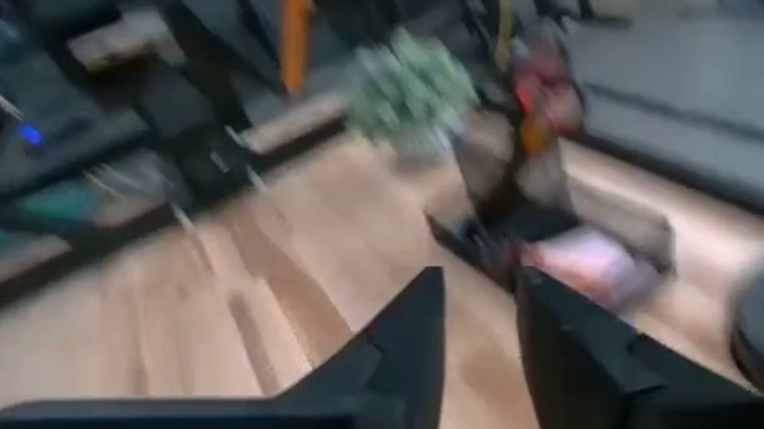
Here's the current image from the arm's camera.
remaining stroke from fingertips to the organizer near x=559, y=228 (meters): 0.329
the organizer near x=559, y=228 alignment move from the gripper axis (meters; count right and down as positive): [+0.097, +0.134]
